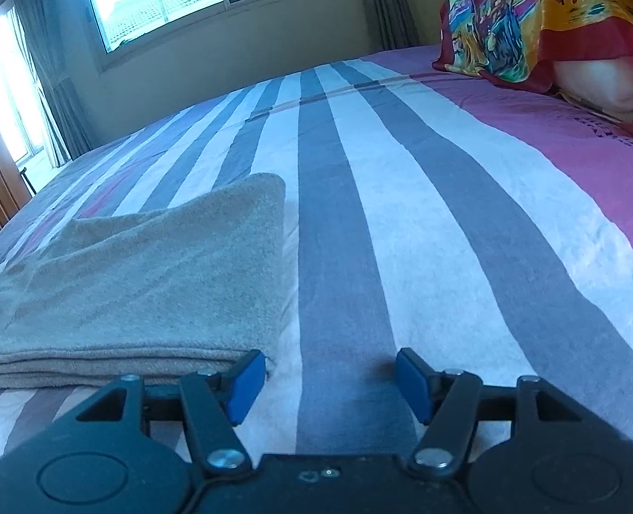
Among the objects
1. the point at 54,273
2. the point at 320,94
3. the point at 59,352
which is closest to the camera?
the point at 59,352

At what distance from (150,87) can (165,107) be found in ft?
0.52

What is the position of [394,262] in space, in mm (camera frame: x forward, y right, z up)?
(190, 42, -3)

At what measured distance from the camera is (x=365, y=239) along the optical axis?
0.700 feet

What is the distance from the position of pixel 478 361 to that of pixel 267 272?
0.367ft

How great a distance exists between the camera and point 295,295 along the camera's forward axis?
18.7cm

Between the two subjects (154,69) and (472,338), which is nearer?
(472,338)

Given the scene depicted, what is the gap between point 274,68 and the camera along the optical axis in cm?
171.8

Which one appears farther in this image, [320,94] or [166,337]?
[320,94]

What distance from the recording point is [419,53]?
35.38 inches

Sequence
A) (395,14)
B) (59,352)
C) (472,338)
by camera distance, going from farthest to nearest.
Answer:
(395,14)
(59,352)
(472,338)

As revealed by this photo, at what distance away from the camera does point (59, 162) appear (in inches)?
117.43

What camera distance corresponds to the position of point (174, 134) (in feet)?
2.40

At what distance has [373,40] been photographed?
1.65m

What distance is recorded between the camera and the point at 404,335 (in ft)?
0.48

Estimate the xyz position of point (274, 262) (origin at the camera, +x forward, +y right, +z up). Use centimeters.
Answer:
(19.2, -2.3, -0.3)

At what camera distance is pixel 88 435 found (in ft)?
0.18

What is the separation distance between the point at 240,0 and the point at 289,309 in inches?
79.59

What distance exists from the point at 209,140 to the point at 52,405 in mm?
483

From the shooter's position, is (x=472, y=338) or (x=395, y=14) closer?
(x=472, y=338)

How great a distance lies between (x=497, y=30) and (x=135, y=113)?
6.243ft

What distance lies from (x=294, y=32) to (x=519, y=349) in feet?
6.49

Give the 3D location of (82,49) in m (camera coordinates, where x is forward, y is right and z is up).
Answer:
(1.471, -1.399, 1.255)
